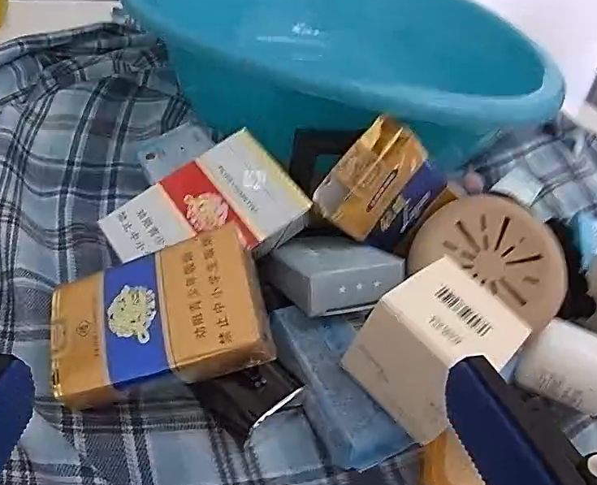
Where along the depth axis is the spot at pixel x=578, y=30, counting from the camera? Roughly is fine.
164 cm
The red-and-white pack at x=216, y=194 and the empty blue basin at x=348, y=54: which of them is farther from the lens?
The empty blue basin
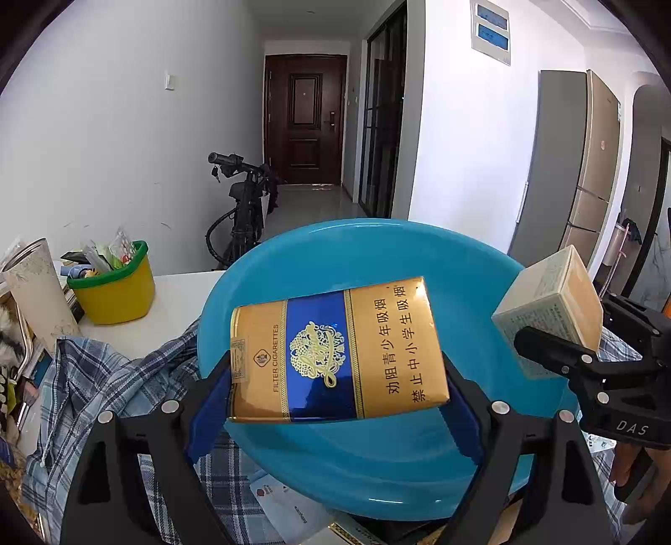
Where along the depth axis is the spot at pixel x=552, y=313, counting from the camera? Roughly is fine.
10 cm
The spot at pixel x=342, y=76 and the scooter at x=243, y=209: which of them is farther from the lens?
The spot at pixel x=342, y=76
